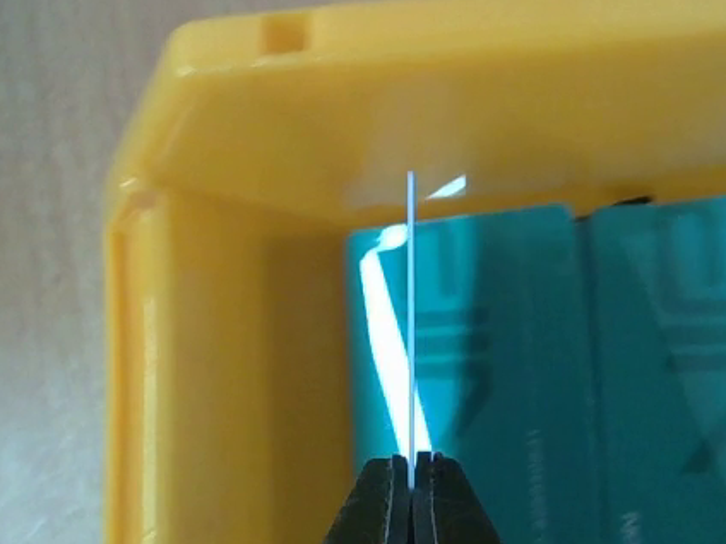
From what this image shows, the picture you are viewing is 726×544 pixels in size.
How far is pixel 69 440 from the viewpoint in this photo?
17.3 cm

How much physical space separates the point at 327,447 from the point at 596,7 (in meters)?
0.098

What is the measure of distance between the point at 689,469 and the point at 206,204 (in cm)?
10.3

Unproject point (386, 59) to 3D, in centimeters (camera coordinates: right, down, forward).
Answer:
(0.3, -3.0, 9.3)

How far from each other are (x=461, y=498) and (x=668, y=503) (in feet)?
0.197

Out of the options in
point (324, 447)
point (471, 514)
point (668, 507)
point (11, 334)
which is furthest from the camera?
point (11, 334)

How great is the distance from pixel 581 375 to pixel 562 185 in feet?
0.140

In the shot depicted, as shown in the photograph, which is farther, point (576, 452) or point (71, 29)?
point (71, 29)

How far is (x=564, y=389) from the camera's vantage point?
12.3 centimetres

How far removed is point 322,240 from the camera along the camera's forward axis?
15.3cm

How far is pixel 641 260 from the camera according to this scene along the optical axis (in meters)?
0.125

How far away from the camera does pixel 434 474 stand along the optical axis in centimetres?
8.4

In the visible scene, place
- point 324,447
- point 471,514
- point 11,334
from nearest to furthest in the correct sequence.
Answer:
point 471,514, point 324,447, point 11,334

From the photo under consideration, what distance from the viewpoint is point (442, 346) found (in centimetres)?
12.7

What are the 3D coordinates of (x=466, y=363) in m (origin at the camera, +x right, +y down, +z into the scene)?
(0.020, 0.017, 0.126)

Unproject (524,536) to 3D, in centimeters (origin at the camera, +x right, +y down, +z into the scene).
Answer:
(2.9, 4.8, 12.0)

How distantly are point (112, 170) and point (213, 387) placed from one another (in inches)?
3.08

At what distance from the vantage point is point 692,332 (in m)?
0.121

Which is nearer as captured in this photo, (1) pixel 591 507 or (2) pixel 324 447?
(1) pixel 591 507

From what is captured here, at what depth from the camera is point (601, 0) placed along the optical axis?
0.088 m

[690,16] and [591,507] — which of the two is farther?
[591,507]

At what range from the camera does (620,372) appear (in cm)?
12.2

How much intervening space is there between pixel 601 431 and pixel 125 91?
0.151 m
